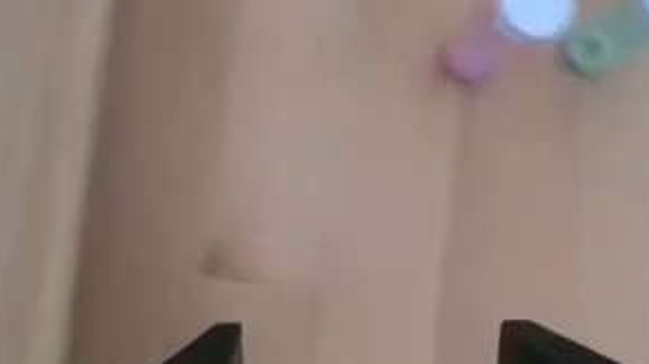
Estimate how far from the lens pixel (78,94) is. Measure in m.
0.233 meters

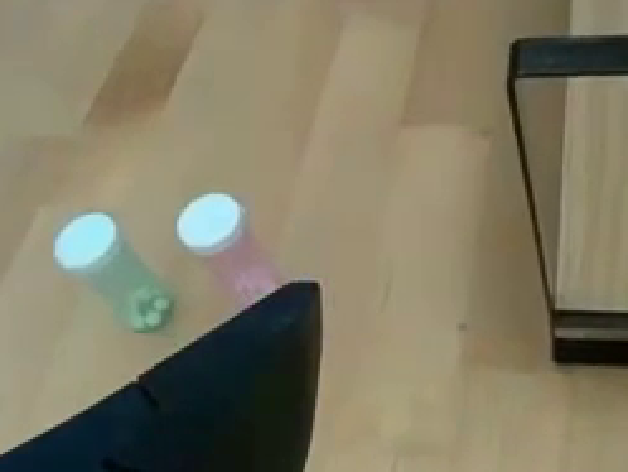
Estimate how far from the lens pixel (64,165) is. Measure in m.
0.475 meters

